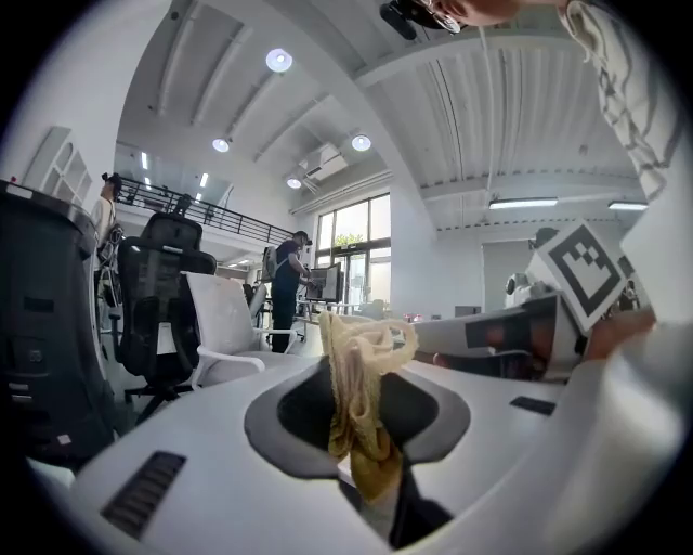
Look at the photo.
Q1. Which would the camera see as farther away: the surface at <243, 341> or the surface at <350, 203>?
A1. The surface at <350, 203>.

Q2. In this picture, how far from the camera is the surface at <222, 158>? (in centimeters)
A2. Around 388.3 centimeters.

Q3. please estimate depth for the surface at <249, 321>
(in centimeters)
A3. Around 91.9 centimeters.

